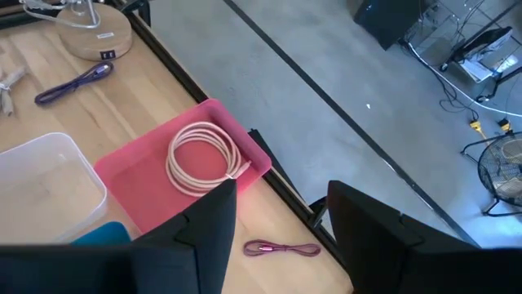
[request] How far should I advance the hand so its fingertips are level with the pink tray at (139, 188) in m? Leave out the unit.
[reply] 0.324
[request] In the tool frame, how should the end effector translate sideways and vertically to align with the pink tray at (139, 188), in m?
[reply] left by 0.227; down by 0.182
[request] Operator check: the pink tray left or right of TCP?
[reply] left
